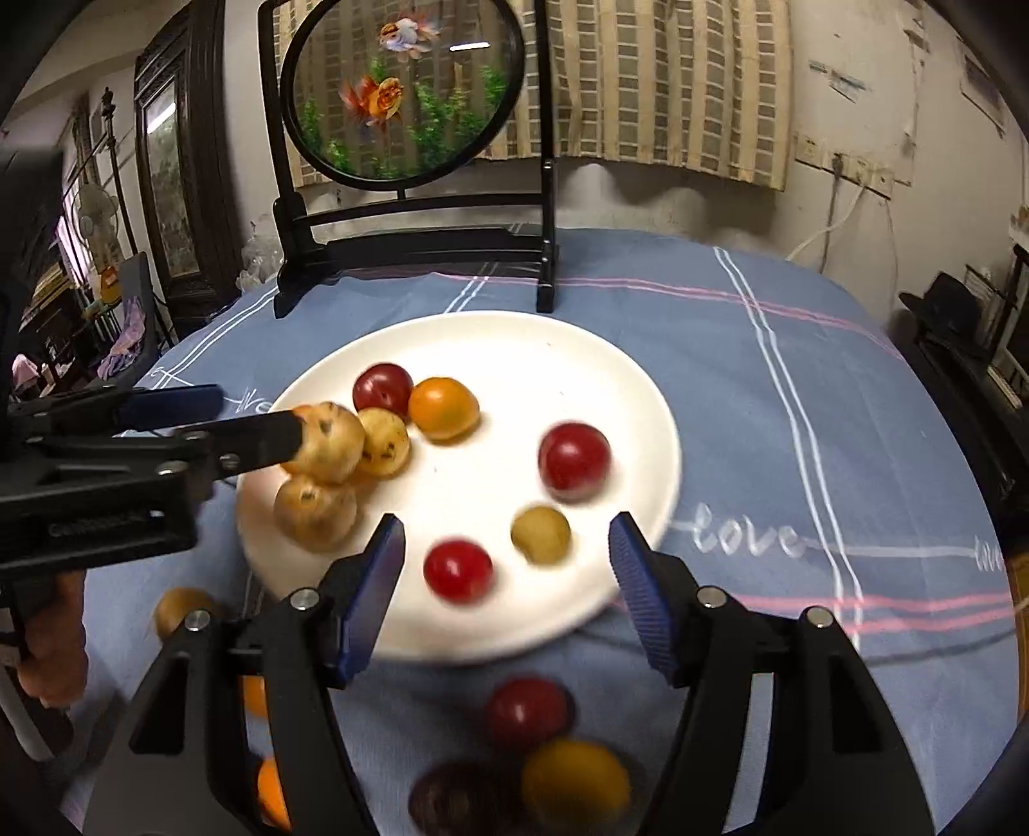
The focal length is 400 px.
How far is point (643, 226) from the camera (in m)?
0.913
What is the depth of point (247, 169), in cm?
103.0
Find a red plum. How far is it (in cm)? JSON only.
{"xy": [458, 571], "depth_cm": 15.2}
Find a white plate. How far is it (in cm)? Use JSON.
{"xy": [515, 361], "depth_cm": 28.9}
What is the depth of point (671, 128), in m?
0.680
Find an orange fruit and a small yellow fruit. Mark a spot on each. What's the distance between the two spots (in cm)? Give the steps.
Orange fruit: at (444, 409), depth ~ 22.8 cm
Small yellow fruit: at (541, 534), depth ~ 16.7 cm
Offset across the image ~ 7.6 cm
Depth offset = 22.8 - 16.7 = 6.1 cm
Total distance = sqrt(offset across the image**2 + depth offset**2) = sqrt(7.6**2 + 6.1**2) = 9.7 cm
